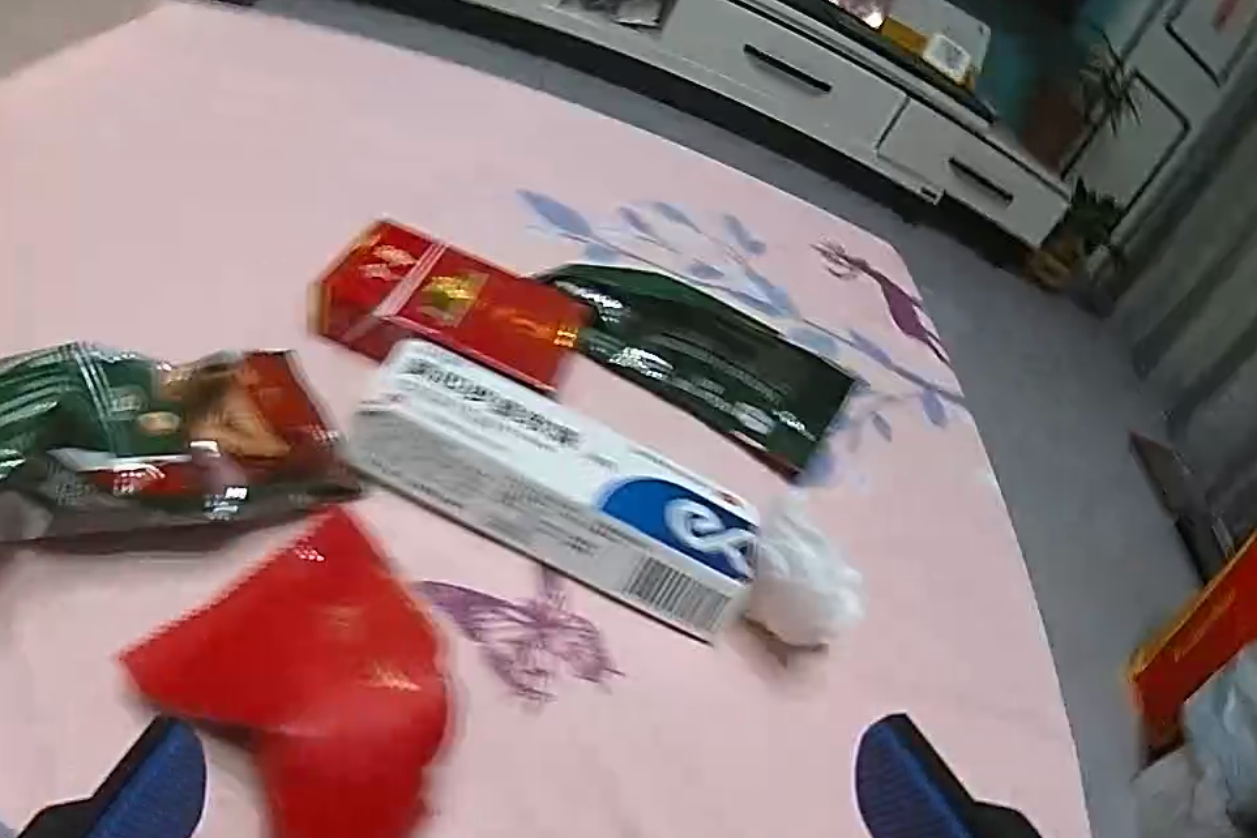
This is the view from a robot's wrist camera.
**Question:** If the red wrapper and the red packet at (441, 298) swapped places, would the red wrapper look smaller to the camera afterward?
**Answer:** Yes

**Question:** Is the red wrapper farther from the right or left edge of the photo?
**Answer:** Right

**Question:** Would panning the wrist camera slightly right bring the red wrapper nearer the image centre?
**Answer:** No

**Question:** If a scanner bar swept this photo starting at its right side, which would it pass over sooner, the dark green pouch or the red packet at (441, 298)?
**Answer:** The dark green pouch

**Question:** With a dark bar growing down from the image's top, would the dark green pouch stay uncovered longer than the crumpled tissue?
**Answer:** No

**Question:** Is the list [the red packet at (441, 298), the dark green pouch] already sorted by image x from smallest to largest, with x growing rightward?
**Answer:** Yes

